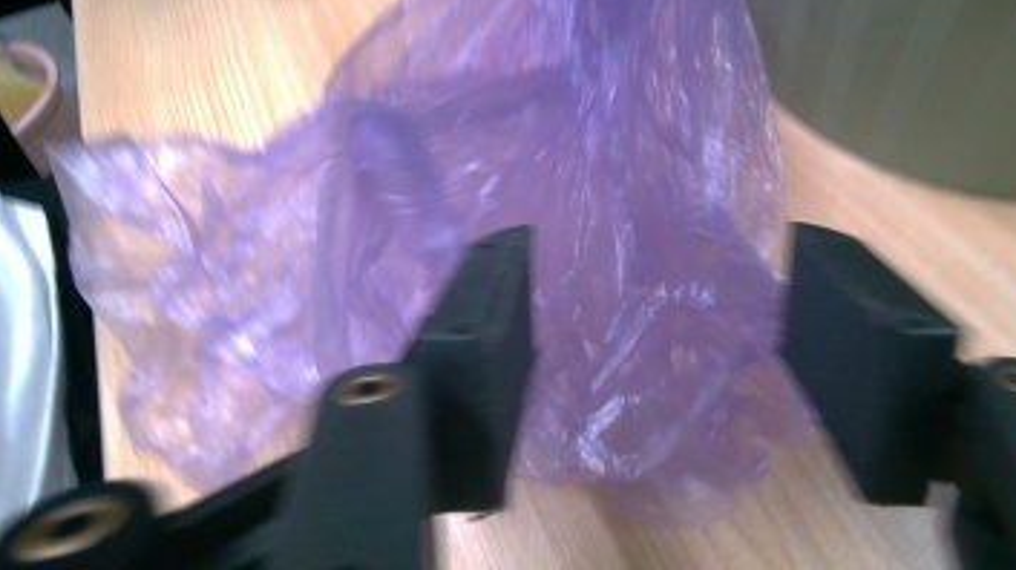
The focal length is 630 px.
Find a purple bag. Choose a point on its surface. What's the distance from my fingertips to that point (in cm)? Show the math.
Where the fingertips would meet: pixel (655, 261), depth ≈ 11.2 cm
Purple bag: pixel (545, 102), depth ≈ 18.8 cm
Ahead = object depth - fingertip depth = 18.8 - 11.2 = 7.6 cm
Right of the fingertips ≈ -2.7 cm
Down from the fingertips ≈ -4.3 cm
Straight-line distance = √(ahead² + right² + down²) = √(7.6² + (-2.7)² + (-4.3)²) = 9.1 cm
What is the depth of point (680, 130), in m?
0.180
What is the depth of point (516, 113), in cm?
18.7
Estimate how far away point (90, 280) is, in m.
0.162
